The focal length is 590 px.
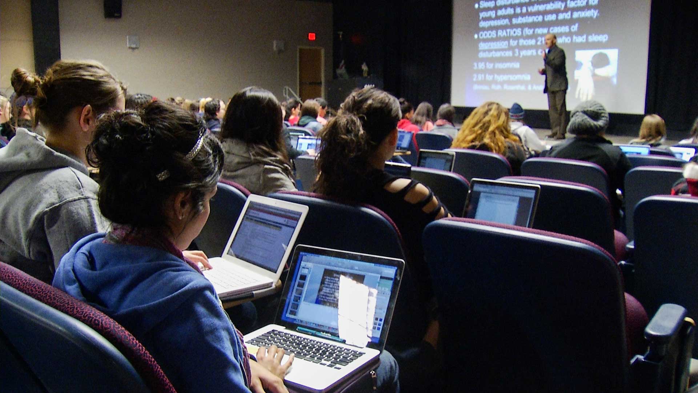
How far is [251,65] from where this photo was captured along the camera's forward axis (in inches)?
485

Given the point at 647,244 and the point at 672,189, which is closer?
the point at 647,244

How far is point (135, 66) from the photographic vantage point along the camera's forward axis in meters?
11.1

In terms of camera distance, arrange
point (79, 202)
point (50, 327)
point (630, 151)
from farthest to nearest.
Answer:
point (630, 151)
point (79, 202)
point (50, 327)

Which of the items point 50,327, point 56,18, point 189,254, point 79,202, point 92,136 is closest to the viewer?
point 50,327

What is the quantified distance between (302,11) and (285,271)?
11.7 m

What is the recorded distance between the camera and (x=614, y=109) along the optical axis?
818 cm

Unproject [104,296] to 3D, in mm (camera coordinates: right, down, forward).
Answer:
(-390, 159, 946)

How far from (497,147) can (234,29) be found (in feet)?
30.4

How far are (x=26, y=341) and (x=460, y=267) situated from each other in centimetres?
97

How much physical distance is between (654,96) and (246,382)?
8108 millimetres

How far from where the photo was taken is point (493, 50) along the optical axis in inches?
386

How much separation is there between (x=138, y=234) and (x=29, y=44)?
10.7 m

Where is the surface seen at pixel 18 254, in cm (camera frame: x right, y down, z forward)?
(-81, 14, 146)

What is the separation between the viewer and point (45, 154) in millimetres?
1445

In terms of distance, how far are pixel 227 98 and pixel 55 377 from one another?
11671 millimetres

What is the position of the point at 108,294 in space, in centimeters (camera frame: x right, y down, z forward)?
(-38, 15, 94)

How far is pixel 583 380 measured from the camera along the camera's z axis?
1403mm

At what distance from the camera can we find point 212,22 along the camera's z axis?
1175cm

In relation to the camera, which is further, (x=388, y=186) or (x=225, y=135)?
(x=225, y=135)

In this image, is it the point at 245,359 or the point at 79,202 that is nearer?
the point at 245,359

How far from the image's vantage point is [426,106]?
751 cm

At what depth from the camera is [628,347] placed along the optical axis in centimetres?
135
